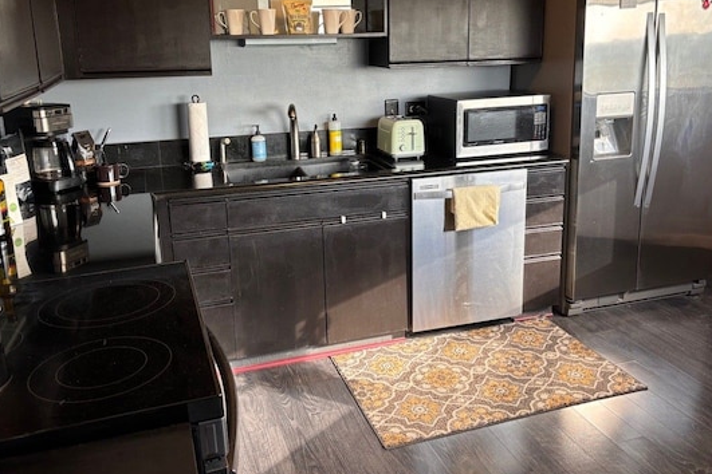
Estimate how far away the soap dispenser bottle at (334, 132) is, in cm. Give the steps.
Opposite edges: (334, 113), (335, 156)
Real size ~ 24.5 cm
Size in pixels = sqrt((335 - 334)**2 + (156 - 113)**2) = 43 px
Focal length ~ 640 px
Depth = focal length * real size / size in pixels = 640 * 24.5 / 43 = 364.7 cm
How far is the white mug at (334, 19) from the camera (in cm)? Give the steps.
Opposite edges: (333, 8), (333, 34)
Real size ~ 13.9 cm
Size in pixels = 34 - 8 = 26 px
Depth = focal length * real size / size in pixels = 640 * 13.9 / 26 = 342.2 cm
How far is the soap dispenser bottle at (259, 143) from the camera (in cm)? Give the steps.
Opposite edges: (257, 124), (258, 162)
Real size ~ 20.7 cm
Size in pixels = sqrt((258 - 257)**2 + (162 - 124)**2) = 38 px
Depth = focal length * real size / size in pixels = 640 * 20.7 / 38 = 348.6 cm
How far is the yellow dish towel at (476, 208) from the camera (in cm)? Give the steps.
Opposite edges: (450, 208), (499, 208)
Real size ~ 24.6 cm
Size in pixels = 499 - 450 = 49 px
Depth = focal length * real size / size in pixels = 640 * 24.6 / 49 = 321.3 cm
